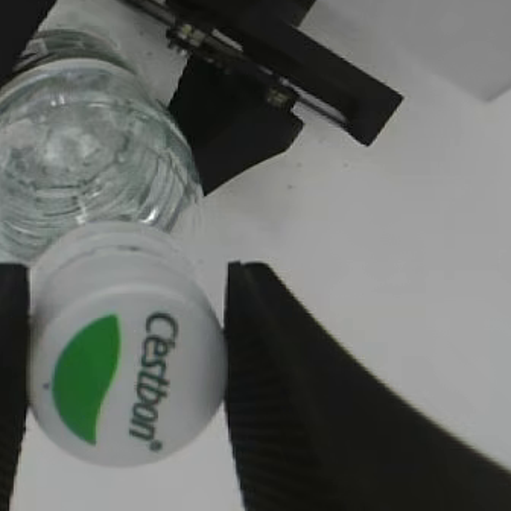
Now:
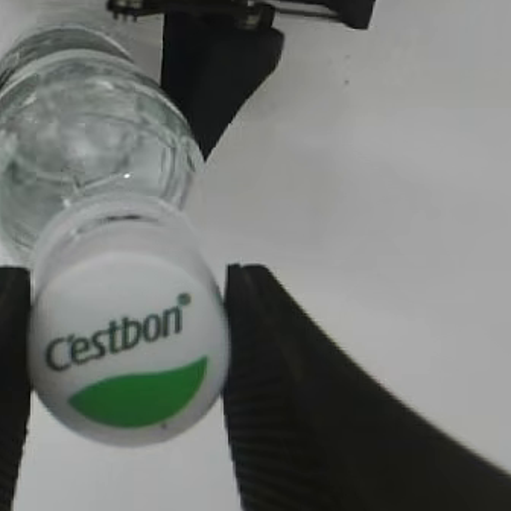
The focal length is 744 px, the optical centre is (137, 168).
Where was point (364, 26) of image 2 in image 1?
[367, 142]
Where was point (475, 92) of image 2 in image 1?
[413, 236]
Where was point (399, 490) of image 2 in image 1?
on the gripper
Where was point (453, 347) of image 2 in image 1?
hidden
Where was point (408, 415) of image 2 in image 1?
on the gripper
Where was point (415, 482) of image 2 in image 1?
on the gripper
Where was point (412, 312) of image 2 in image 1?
hidden
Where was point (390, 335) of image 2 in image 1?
hidden
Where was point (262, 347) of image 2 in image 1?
on the gripper
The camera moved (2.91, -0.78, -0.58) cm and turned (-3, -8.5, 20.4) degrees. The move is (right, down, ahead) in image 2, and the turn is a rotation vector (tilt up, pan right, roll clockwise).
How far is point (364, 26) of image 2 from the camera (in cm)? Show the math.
Same point in image 1: (367, 142)
Lens distortion: small
Without the rotation = (367, 142) rotated by (3, 8.5, -20.4) degrees = (461, -3)
Parallax in x = 461 - 364 = 97 px
Pixels from centre = 461 - 137 = 324 px
Depth = (focal length × move right - pixels from centre × move ahead) / parallax = (744 × 2.91 - 324 × (-0.58)) / 97 = (2165.04 - (-187.92)) / 97 = 2352.96 / 97 = 24.3 cm
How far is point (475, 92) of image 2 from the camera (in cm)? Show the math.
Same point in image 1: (413, 236)
Lens distortion: small
Without the rotation = (413, 236) rotated by (3, 8.5, -20.4) degrees = (545, 73)
Parallax in x = 545 - 475 = 70 px
Pixels from centre = 545 - 137 = 408 px
Depth = (focal length × move right - pixels from centre × move ahead) / parallax = (744 × 2.91 - 408 × (-0.58)) / 70 = (2165.04 - (-236.64)) / 70 = 2401.68 / 70 = 34.3 cm
